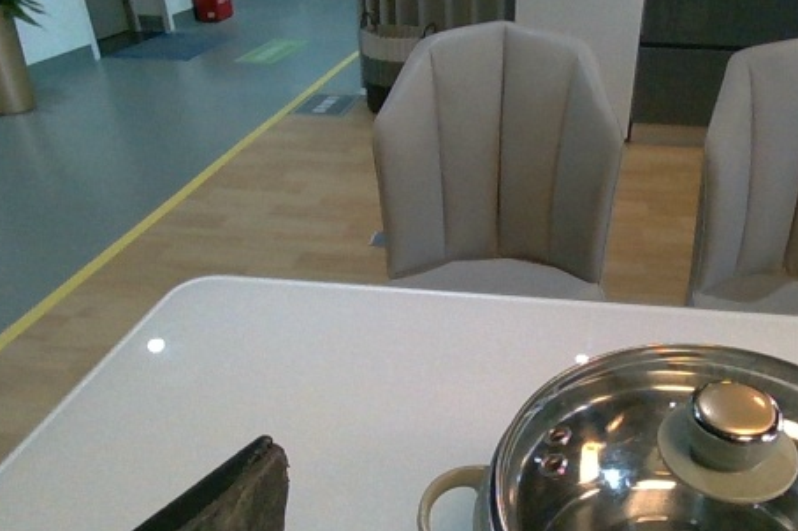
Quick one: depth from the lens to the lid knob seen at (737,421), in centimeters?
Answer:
32.5 cm.
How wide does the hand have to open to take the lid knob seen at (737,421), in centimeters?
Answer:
5.8 cm.
